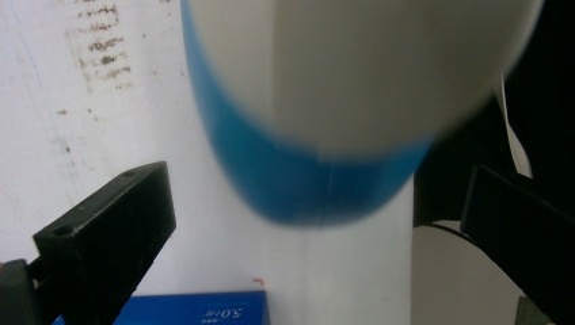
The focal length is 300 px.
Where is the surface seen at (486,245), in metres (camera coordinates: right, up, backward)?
(0.058, -0.024, -0.085)

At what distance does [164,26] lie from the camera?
22.3cm

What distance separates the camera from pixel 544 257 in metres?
0.068

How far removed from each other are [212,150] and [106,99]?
0.094 meters

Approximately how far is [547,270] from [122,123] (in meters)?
0.271

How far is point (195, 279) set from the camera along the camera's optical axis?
0.931 feet

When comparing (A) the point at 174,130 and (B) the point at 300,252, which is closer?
(A) the point at 174,130

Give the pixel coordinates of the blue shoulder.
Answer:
(319,188)

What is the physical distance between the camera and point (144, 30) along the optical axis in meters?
0.224

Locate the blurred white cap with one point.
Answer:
(380, 61)

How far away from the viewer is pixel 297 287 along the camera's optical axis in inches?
11.25

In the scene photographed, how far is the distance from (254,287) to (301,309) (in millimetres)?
53

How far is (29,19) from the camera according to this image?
0.732ft

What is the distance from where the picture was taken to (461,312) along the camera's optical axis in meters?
1.107

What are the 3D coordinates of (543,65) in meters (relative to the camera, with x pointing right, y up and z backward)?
(0.247, 0.094, -0.283)

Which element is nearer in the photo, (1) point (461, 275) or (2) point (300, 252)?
(2) point (300, 252)

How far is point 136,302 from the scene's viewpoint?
0.928ft

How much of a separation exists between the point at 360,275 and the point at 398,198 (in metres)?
0.085

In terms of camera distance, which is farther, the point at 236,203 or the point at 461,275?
the point at 461,275
